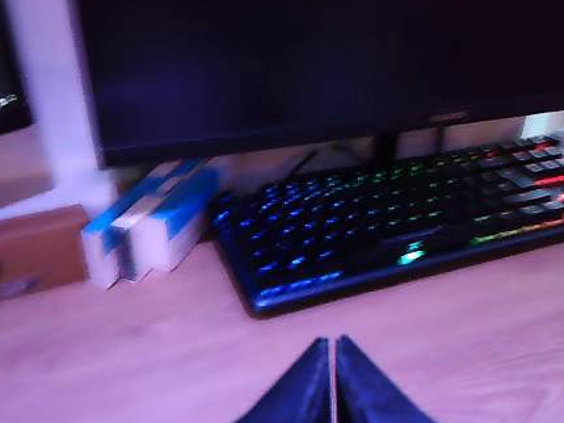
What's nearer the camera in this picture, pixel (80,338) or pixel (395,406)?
Pixel (395,406)
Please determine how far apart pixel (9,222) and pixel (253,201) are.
Roughly 18.9 cm
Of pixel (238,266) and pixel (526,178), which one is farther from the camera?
Pixel (526,178)
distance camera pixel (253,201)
Roughly 50.9 cm
